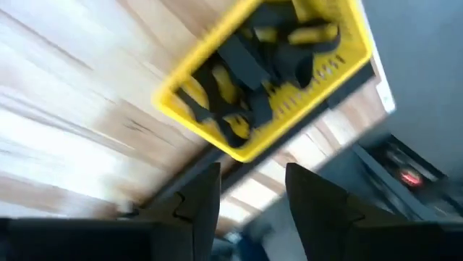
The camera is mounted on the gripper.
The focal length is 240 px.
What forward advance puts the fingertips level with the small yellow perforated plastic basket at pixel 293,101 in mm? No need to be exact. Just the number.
126
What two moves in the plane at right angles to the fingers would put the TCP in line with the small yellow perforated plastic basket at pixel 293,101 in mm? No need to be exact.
right 48 / up 3
